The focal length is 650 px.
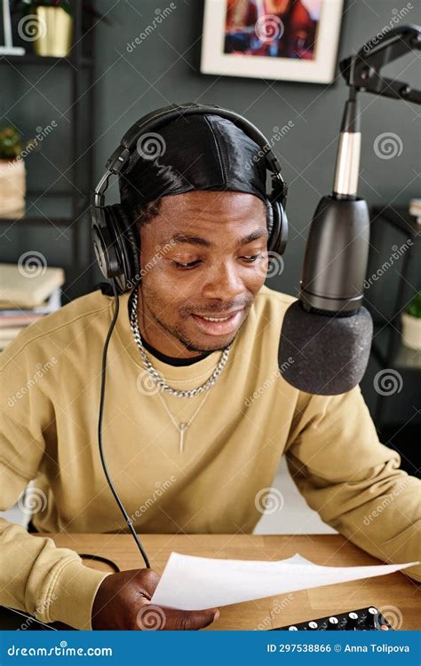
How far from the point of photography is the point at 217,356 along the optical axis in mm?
1173

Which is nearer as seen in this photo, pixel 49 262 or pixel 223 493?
pixel 223 493

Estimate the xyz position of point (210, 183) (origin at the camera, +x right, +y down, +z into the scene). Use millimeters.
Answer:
(-1, -226, 979)

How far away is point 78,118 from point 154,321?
1.30 m

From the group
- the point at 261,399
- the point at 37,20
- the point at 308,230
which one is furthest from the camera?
the point at 37,20

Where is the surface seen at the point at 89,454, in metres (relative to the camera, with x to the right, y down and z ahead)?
(-0.22, 0.22, 1.16)

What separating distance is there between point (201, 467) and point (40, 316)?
117cm

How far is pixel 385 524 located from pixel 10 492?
626mm

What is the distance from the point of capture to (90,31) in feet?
6.95

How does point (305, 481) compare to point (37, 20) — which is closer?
point (305, 481)

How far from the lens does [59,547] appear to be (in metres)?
1.02

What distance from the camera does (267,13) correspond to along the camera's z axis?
7.08ft

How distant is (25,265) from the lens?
92.4 inches

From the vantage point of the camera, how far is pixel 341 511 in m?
1.13

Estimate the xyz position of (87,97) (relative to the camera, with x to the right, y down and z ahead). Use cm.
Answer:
(-41, -79, 218)

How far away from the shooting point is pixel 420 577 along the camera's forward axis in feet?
3.18

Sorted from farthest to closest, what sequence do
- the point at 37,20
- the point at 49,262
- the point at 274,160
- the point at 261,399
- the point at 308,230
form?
1. the point at 49,262
2. the point at 37,20
3. the point at 261,399
4. the point at 274,160
5. the point at 308,230

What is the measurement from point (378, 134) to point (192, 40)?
0.72 metres

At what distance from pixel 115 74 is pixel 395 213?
1097mm

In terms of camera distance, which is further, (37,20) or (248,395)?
(37,20)

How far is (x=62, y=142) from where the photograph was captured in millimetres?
2256

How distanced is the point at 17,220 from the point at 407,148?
1.40 metres

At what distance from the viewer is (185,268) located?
991 millimetres
